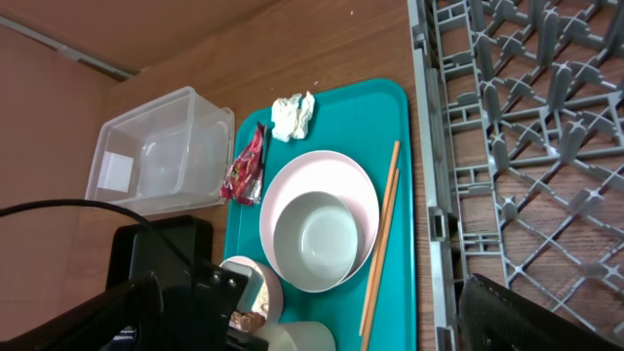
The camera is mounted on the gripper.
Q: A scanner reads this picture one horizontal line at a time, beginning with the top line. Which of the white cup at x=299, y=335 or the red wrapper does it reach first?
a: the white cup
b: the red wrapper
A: b
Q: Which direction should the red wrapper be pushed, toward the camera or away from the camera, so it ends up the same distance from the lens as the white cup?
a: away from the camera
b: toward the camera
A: b
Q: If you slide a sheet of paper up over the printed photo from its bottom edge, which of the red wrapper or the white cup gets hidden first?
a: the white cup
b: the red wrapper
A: a
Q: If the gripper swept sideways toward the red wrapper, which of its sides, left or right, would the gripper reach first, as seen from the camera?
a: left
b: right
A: b
